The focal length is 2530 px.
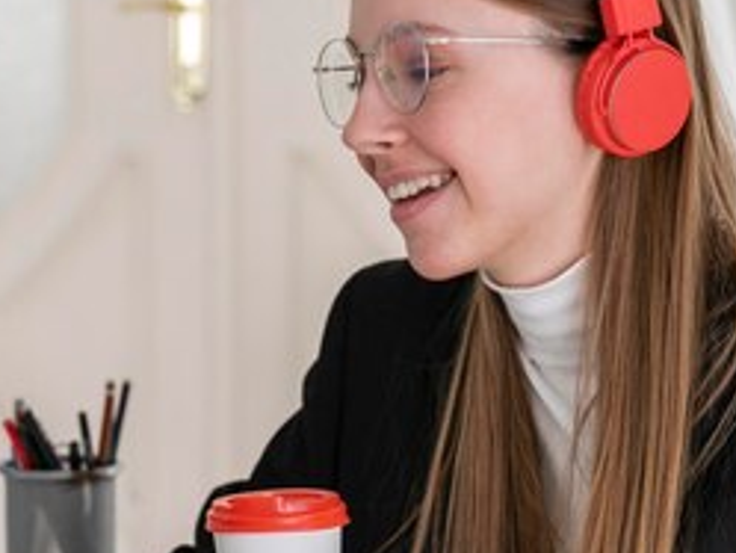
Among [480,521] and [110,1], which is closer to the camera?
[480,521]

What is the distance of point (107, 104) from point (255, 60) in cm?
25

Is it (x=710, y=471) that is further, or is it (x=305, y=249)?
(x=305, y=249)

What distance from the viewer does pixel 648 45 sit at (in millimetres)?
1609

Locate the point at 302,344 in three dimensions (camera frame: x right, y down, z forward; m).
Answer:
(-0.11, 0.11, 4.11)

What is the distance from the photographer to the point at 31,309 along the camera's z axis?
4070 mm

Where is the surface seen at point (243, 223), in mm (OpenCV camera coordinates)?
(-201, -86, 4106)

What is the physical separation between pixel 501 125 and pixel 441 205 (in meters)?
0.06

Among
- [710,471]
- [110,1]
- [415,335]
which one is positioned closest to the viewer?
[710,471]

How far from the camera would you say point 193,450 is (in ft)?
13.5

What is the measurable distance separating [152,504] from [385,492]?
231cm

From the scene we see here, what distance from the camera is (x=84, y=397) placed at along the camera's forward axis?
4.09 m

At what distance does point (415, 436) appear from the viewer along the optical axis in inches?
72.4

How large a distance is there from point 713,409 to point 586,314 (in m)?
0.12

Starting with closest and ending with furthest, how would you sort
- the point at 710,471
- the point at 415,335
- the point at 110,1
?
the point at 710,471 → the point at 415,335 → the point at 110,1

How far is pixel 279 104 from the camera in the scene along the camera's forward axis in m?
4.08

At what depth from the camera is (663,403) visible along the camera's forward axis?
160 cm

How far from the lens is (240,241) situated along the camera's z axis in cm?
410

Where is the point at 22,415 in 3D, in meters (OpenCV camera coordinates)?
(-0.28, 0.11, 2.01)

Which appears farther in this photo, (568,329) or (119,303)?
(119,303)

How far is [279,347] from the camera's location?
4116mm

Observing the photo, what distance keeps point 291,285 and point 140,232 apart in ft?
0.85

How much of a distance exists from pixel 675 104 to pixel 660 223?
90 millimetres
